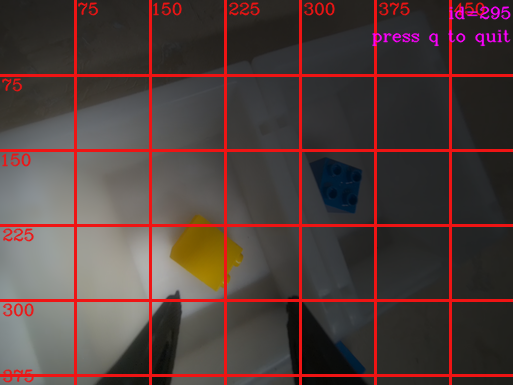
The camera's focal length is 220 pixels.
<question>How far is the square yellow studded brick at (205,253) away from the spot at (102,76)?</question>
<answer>about 15.6 cm</answer>
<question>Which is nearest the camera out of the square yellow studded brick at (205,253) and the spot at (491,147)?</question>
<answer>the square yellow studded brick at (205,253)</answer>
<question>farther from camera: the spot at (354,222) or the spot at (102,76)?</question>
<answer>the spot at (354,222)</answer>
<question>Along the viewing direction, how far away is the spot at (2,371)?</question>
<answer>about 13.4 cm</answer>
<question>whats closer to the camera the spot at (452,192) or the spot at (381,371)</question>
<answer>the spot at (452,192)</answer>
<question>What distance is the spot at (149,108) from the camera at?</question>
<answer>about 9.8 cm</answer>
